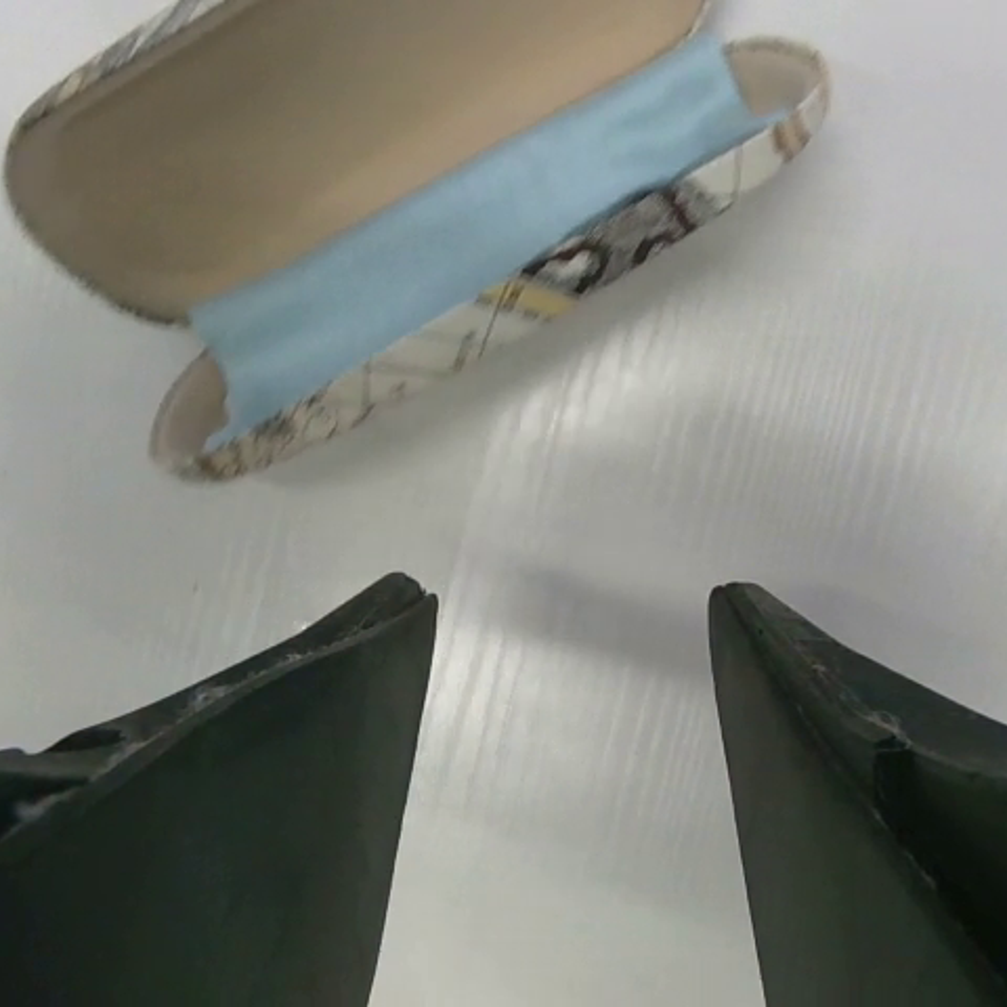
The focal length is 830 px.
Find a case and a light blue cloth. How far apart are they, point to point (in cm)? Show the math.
Case: pixel (240, 135), depth ~ 17.3 cm
Light blue cloth: pixel (305, 324), depth ~ 18.8 cm
Gap in the image plane ~ 3.8 cm
Depth gap = 18.8 - 17.3 = 1.5 cm
Distance = sqrt(gap in the image plane**2 + depth gap**2) = sqrt(3.8**2 + 1.5**2) = 4.1 cm
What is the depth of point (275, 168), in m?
0.18
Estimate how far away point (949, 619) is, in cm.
20.5
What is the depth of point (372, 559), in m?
0.21
